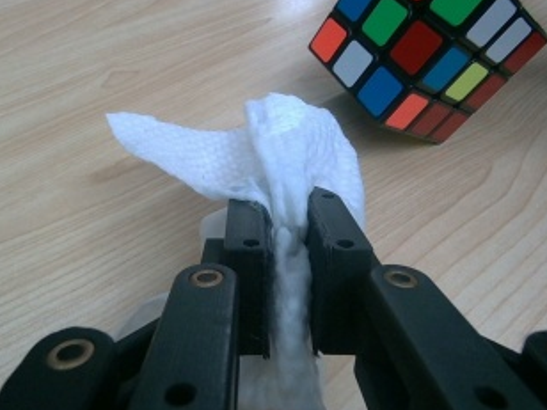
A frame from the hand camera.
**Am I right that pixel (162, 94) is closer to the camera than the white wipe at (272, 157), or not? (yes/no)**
No.

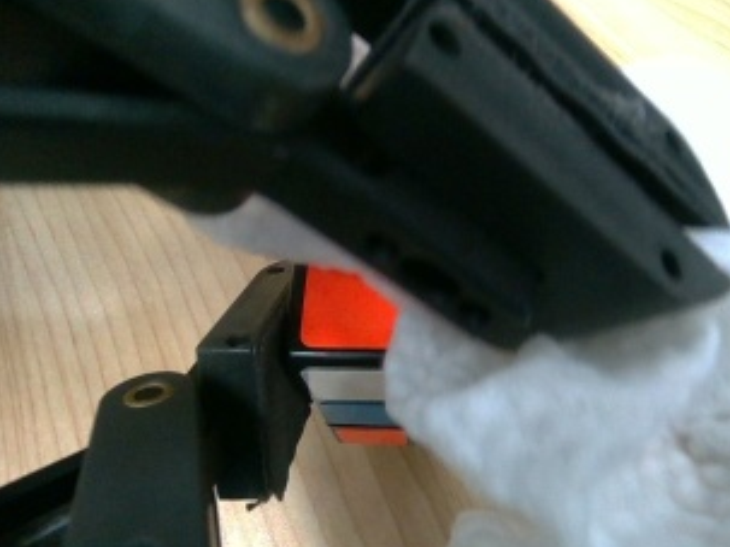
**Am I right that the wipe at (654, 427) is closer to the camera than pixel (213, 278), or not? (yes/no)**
Yes.

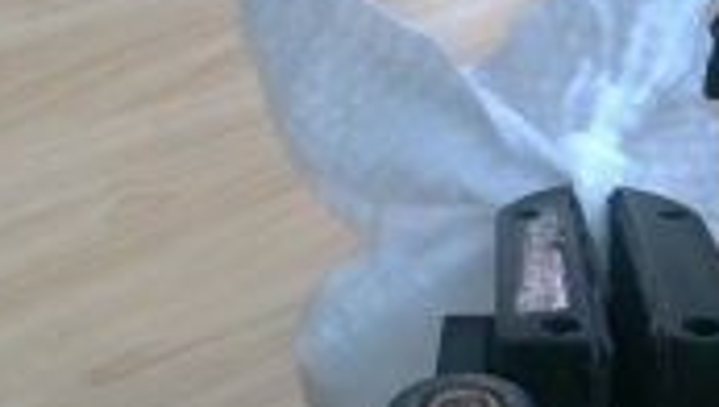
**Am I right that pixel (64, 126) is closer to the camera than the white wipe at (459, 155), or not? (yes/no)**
No.

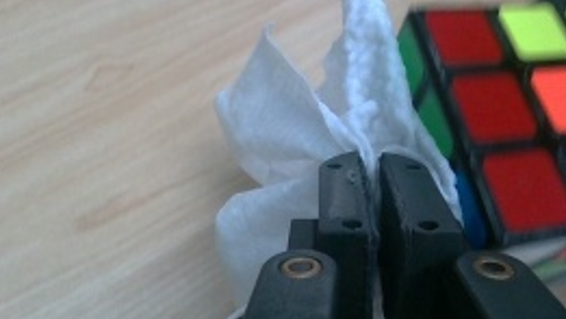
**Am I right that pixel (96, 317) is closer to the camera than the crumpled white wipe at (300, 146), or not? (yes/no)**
No.

